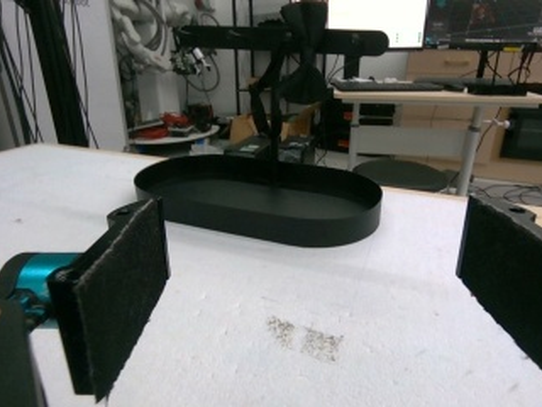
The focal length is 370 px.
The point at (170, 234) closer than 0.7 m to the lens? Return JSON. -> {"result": true}
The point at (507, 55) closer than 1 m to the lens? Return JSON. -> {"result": false}
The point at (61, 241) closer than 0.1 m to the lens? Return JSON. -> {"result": false}
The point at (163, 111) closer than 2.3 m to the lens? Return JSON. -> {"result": false}
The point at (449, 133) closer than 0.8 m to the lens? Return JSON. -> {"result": false}
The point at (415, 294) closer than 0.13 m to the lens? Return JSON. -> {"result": false}
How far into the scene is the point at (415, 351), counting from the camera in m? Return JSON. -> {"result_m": 0.228}
